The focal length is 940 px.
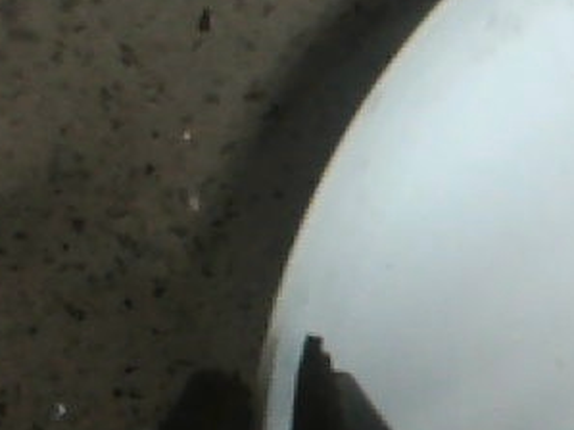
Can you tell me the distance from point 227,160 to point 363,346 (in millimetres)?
37

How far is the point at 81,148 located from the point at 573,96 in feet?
0.267

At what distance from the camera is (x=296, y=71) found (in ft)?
0.501

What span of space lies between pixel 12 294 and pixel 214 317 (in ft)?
0.101

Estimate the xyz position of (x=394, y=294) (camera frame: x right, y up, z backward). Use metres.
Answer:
(0.017, -0.013, -0.151)

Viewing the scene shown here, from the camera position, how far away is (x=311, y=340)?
147 mm

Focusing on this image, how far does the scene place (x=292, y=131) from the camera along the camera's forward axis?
152mm

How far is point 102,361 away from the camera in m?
0.145

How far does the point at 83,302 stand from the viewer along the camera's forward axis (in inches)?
5.69

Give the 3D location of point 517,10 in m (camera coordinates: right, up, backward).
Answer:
(0.037, 0.033, -0.153)

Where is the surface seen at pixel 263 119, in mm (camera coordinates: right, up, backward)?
(-4, 15, -151)

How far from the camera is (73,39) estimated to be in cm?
14.6

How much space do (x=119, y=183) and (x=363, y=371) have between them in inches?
1.91

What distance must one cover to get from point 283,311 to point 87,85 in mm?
47

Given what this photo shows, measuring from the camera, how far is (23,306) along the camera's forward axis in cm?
14.3

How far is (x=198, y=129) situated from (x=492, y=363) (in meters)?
0.062

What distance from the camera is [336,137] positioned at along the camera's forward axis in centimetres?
15.4

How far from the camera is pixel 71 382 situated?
0.471 feet
